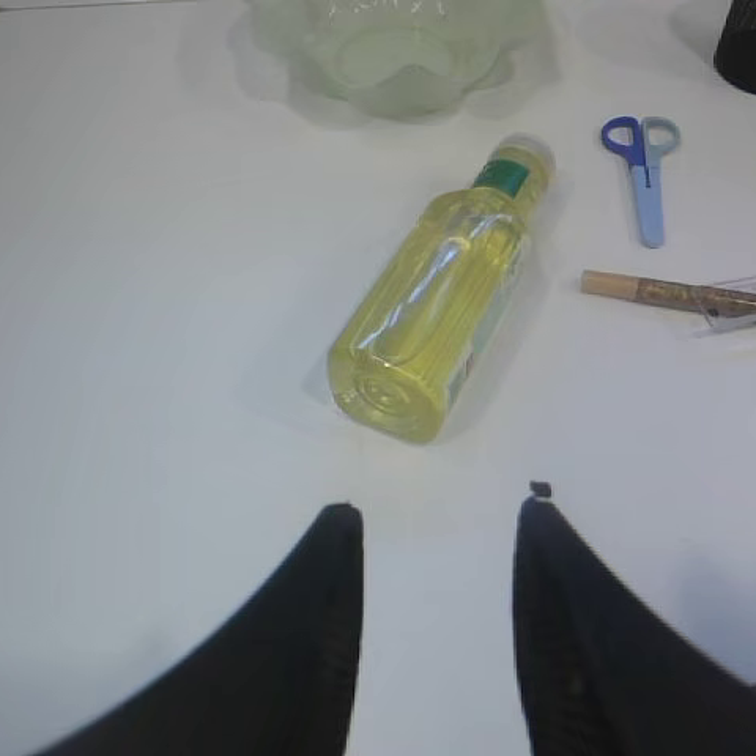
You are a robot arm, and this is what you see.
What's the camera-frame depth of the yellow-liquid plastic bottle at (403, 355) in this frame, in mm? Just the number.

360

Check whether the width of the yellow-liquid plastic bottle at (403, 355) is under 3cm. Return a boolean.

False

